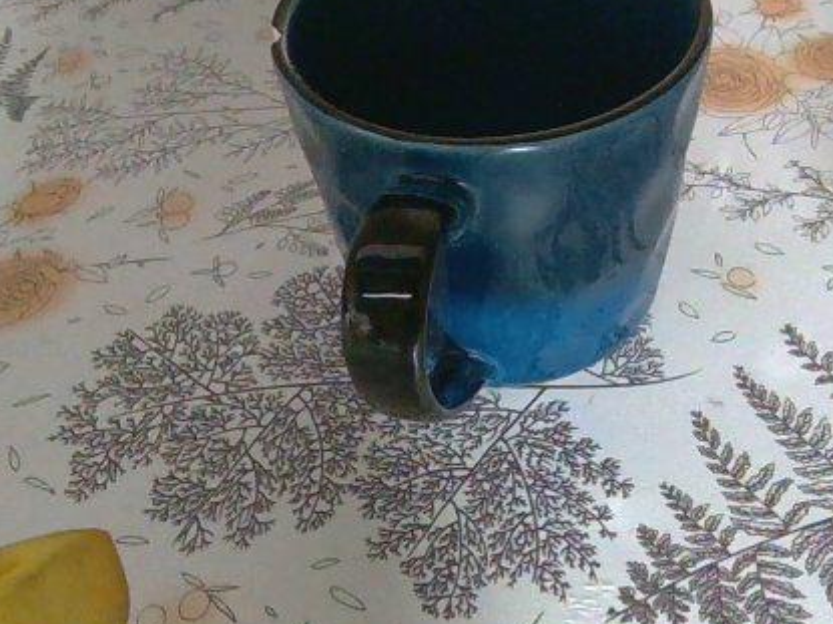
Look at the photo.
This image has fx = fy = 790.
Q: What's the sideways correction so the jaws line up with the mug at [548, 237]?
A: Right 0.3 inches
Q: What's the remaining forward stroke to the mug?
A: 2.7 inches
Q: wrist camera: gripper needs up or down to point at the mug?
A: Up
